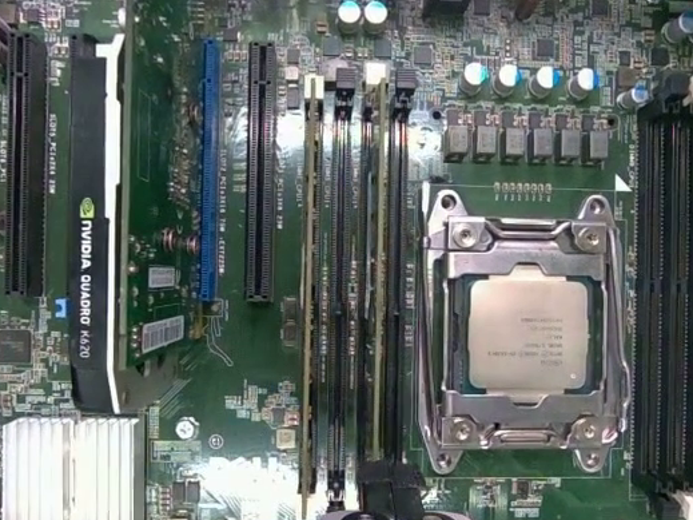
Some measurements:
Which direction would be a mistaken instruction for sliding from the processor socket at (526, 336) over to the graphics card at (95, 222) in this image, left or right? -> Right.
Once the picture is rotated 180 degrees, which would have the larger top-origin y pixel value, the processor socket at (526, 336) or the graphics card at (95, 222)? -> The graphics card.
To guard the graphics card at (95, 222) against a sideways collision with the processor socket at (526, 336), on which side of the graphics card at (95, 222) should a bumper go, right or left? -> Right.
